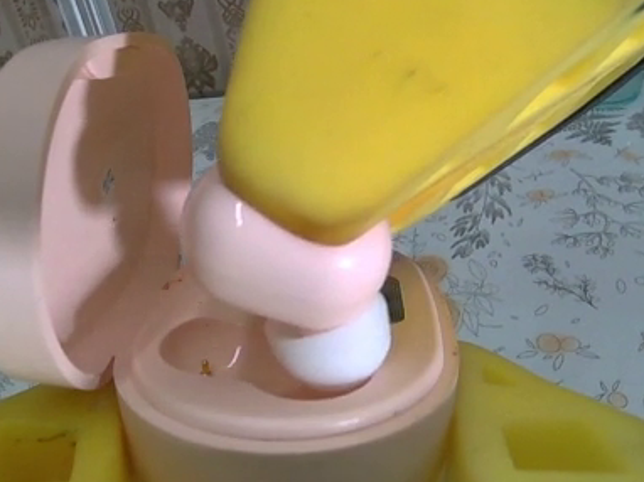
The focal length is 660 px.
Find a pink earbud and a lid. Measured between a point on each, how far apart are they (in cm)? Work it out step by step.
Pink earbud: at (316, 294), depth ≈ 5.9 cm
Lid: at (76, 176), depth ≈ 7.8 cm
Gap in the image plane ≈ 2.9 cm
Depth gap = 7.8 − 5.9 = 1.9 cm
Distance = √(gap in the image plane² + depth gap²) = √(2.9² + 1.9²) = 3.5 cm
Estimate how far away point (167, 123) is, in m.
0.106
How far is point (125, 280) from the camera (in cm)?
8.9
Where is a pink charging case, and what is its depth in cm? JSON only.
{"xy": [260, 462], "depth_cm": 5.8}
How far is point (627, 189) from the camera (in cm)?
42.3
